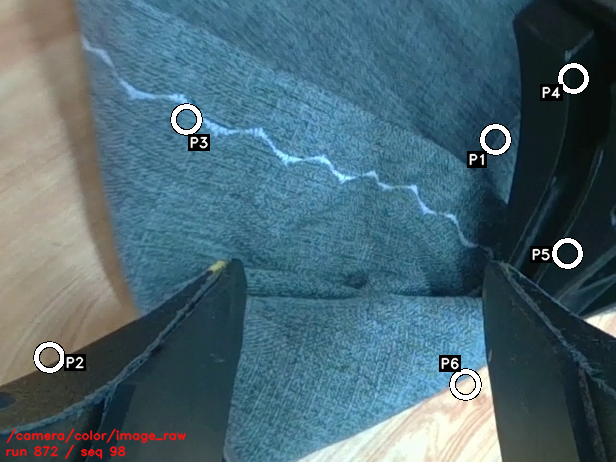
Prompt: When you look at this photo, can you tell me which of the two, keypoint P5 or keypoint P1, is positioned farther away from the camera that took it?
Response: keypoint P1

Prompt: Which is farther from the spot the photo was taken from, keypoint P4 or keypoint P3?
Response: keypoint P3

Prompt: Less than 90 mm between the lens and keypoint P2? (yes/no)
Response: no

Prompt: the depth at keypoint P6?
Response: 250 mm

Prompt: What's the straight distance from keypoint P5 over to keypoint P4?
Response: 55 mm

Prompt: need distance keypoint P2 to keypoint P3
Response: 75 mm

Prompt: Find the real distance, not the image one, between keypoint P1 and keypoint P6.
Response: 97 mm

